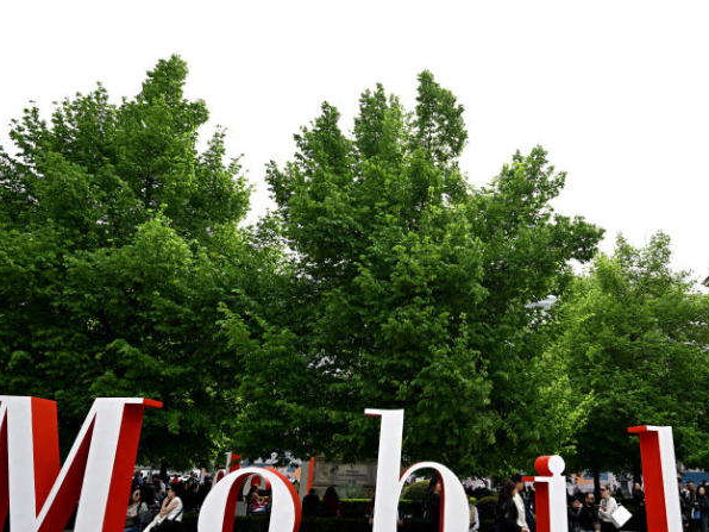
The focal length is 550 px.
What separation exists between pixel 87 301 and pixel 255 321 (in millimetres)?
3755

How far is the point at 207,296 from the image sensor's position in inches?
522

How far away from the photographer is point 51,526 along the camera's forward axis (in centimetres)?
601

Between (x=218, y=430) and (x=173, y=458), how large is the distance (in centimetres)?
132

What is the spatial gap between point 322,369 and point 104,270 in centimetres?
545

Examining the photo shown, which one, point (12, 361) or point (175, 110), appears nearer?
point (12, 361)

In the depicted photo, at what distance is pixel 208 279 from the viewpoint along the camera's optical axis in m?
13.4

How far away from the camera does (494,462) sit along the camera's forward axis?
38.6ft

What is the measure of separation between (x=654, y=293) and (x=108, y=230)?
23282 millimetres

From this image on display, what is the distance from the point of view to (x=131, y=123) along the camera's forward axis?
15209mm

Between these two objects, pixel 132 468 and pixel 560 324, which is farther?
pixel 560 324

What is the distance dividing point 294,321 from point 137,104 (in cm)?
827

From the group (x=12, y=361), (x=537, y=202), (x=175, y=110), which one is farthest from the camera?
(x=175, y=110)

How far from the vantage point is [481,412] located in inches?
434

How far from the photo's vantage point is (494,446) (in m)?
11.8

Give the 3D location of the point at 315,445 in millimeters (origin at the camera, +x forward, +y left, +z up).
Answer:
(12417, 868, -4035)

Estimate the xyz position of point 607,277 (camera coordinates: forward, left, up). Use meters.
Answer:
(25.23, -11.51, -0.54)

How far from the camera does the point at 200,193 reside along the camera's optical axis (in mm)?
15875

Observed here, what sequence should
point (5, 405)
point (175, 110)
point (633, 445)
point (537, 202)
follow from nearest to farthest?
1. point (5, 405)
2. point (537, 202)
3. point (175, 110)
4. point (633, 445)

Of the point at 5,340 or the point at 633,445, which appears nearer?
the point at 5,340

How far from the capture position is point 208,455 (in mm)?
14800

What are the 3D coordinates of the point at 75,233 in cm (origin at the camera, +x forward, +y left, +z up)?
(1371, 693, 80)

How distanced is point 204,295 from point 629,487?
46.9 meters
